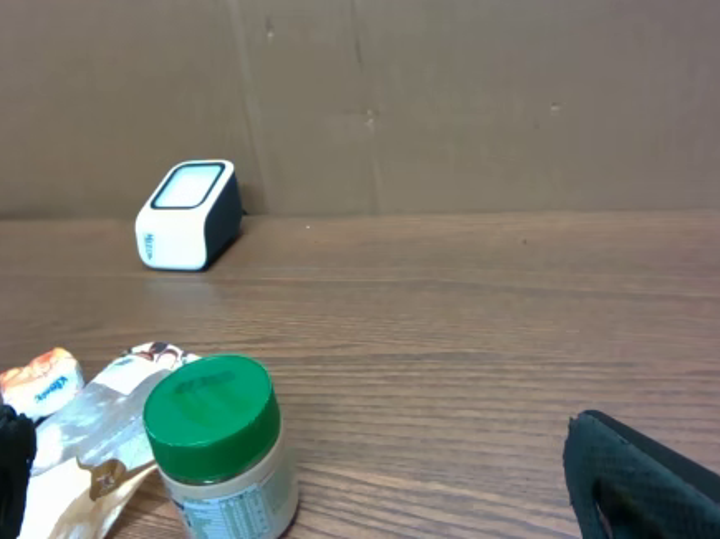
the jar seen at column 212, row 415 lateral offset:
left: 1.8 inches
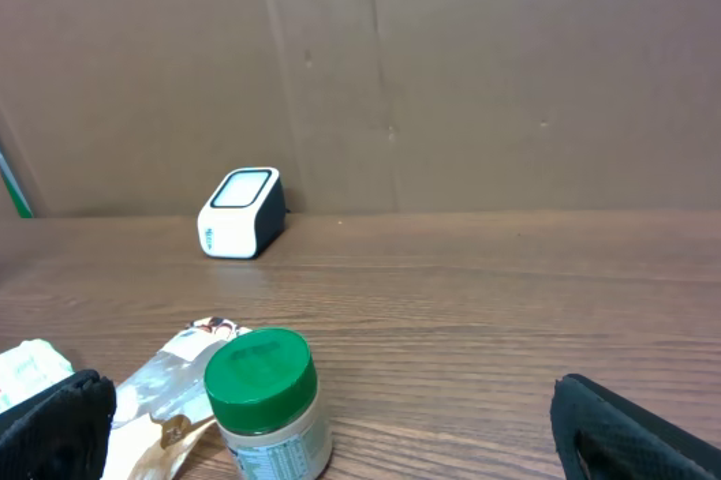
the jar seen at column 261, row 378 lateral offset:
left: 1.8 inches
